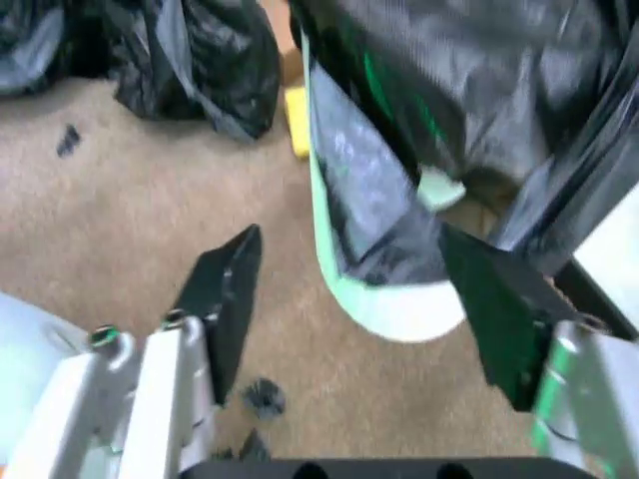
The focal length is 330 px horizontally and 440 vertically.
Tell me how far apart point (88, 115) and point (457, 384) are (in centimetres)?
72.2

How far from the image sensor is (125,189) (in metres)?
0.55

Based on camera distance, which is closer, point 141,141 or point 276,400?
point 276,400

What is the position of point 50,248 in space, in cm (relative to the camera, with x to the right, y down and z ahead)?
(-40.6, 1.0, 49.7)

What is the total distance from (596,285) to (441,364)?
0.27 m

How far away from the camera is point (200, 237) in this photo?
0.52 meters

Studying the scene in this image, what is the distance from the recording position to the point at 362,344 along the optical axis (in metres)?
0.48

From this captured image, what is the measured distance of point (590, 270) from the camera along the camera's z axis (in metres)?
0.50

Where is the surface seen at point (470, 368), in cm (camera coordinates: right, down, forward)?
(23.5, 14.5, 48.3)

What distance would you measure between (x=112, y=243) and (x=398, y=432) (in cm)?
47.6

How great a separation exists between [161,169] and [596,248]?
70.6 cm

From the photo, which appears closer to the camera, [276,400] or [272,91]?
[276,400]

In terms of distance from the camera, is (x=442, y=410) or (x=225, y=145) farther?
(x=225, y=145)

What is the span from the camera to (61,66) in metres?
0.59

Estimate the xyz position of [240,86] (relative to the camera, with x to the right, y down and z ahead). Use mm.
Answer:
(-122, -191, 536)

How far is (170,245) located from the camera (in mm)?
512

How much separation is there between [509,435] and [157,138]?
67.4cm

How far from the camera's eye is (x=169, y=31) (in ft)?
1.54

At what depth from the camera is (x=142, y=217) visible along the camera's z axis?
1.732 feet

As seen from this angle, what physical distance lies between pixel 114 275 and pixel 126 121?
239mm

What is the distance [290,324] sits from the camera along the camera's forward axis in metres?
0.48
